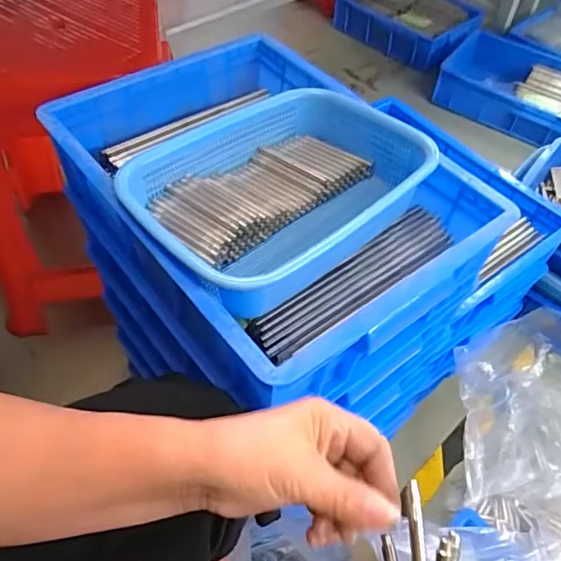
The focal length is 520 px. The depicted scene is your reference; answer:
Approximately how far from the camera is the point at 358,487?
0.959ft

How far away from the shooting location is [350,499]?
0.945 ft

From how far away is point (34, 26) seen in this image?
72.8 cm

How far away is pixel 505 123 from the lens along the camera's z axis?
146.2 cm

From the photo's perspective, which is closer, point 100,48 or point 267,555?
point 267,555

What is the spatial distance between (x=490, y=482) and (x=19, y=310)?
2.753 feet

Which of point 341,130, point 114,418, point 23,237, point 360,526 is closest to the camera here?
point 360,526

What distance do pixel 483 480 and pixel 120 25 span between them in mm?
860

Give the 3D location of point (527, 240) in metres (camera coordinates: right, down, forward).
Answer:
(0.388, -0.063, 0.820)

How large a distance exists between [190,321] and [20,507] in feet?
0.754

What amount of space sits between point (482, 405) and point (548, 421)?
0.522 ft

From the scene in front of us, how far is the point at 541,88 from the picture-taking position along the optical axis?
1503 millimetres

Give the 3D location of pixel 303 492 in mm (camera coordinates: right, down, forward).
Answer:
(13, 118, 289)

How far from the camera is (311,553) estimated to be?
25.87 inches

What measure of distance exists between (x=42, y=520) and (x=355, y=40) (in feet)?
5.581

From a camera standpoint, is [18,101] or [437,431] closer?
[18,101]

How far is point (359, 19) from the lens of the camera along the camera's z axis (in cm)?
167.0

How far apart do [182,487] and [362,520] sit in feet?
0.341

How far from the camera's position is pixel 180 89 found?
0.630 meters

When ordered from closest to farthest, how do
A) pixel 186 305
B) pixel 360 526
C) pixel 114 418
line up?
pixel 360 526 < pixel 114 418 < pixel 186 305

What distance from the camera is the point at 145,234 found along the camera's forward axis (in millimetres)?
437

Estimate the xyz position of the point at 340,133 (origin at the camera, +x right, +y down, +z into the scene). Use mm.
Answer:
(69, -168, 596)

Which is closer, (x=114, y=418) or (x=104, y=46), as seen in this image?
(x=114, y=418)
